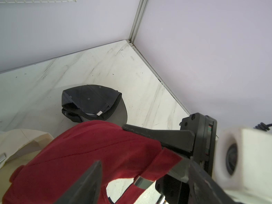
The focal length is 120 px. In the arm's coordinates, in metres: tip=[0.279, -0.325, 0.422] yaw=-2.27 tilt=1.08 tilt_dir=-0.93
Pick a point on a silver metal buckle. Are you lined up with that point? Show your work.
Silver metal buckle: pixel (142, 182)
Going straight down, the gripper lands at: (135, 170)
Offset right in the image: about 0.012 m
Offset up in the image: about -0.010 m
Image right, in the arm's axes = (cos(yaw), sin(yaw)) = (cos(-2.27), sin(-2.27)) = (-0.644, -0.765)
Image up, in the arm's axes = (-sin(yaw), cos(yaw)) = (0.765, -0.644)
Move = offset right * image right + offset up * image up = 0.012 * (-0.644, -0.765) + (-0.010) * (0.765, -0.644) = (-0.015, -0.003) m
New position = tip + move = (0.279, -0.325) + (-0.015, -0.003) = (0.264, -0.328) m
Distance to move = sqrt((-0.015)^2 + (-0.003)^2) = 0.015 m
Lined up (within 0.02 m)? 0.015 < 0.02, so yes
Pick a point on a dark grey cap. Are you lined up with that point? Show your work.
Dark grey cap: pixel (91, 102)
Going straight down, the gripper lands at: (135, 170)
Offset right in the image: about -0.089 m
Offset up in the image: about 0.248 m
Image right, in the arm's axes = (cos(yaw), sin(yaw)) = (cos(-2.27), sin(-2.27)) = (-0.644, -0.765)
Image up, in the arm's axes = (-sin(yaw), cos(yaw)) = (0.765, -0.644)
Move = offset right * image right + offset up * image up = -0.089 * (-0.644, -0.765) + 0.248 * (0.765, -0.644) = (0.247, -0.092) m
New position = tip + move = (0.279, -0.325) + (0.247, -0.092) = (0.526, -0.417) m
Distance to move = sqrt(0.247^2 + (-0.092)^2) = 0.264 m
Lined up (within 0.02 m)? 0.264 >= 0.02, so no
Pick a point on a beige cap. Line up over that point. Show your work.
Beige cap: pixel (10, 152)
Going straight down, the gripper lands at: (135, 170)
Offset right in the image: about -0.211 m
Offset up in the image: about 0.041 m
Image right, in the arm's axes = (cos(yaw), sin(yaw)) = (cos(-2.27), sin(-2.27)) = (-0.644, -0.765)
Image up, in the arm's axes = (-sin(yaw), cos(yaw)) = (0.765, -0.644)
Move = offset right * image right + offset up * image up = -0.211 * (-0.644, -0.765) + 0.041 * (0.765, -0.644) = (0.167, 0.135) m
New position = tip + move = (0.279, -0.325) + (0.167, 0.135) = (0.446, -0.190) m
Distance to move = sqrt(0.167^2 + 0.135^2) = 0.215 m
Already lined up (within 0.02 m)? 0.215 >= 0.02, so no
